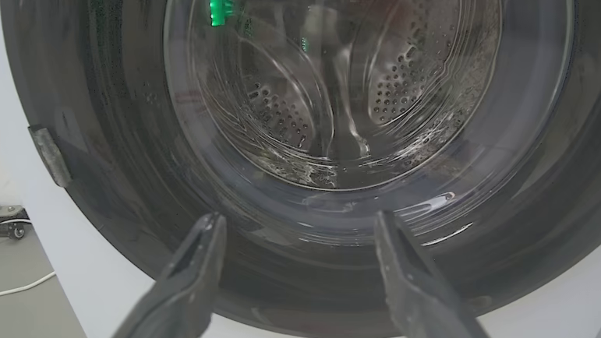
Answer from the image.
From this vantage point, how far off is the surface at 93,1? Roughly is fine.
25 centimeters
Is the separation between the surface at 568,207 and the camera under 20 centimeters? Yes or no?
no
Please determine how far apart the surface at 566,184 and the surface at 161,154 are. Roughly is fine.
33 centimeters
